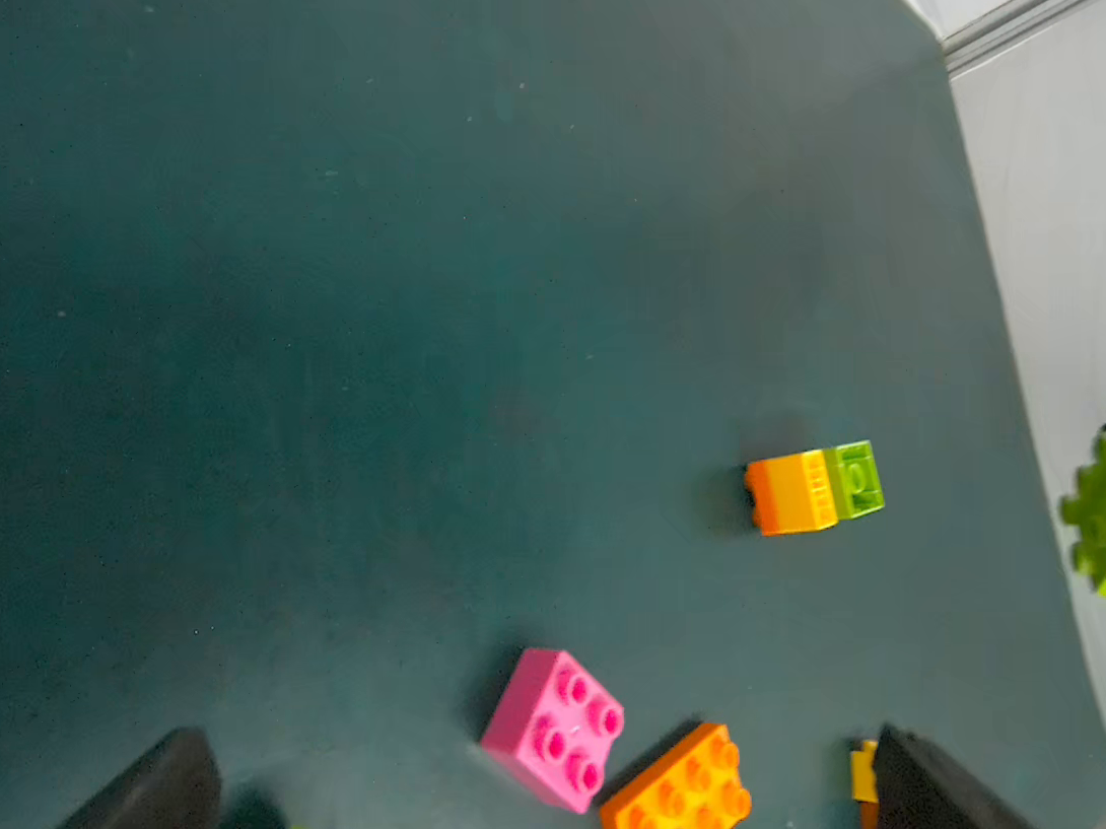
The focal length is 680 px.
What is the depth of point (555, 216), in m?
0.265
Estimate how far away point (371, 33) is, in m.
0.227
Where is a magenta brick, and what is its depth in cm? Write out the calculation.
Location: (557, 715)
Opposite edges: (501, 700), (608, 752)
Size in pixels = sqrt((608 - 501)^2 + (752 - 700)^2) = 119 px
Actual size ≈ 3.6 cm
Depth = focal length * actual size / size in pixels = 680 * 3.6 / 119 = 20.6 cm
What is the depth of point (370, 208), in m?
0.212
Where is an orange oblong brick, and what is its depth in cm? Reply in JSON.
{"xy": [679, 808], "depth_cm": 22.9}
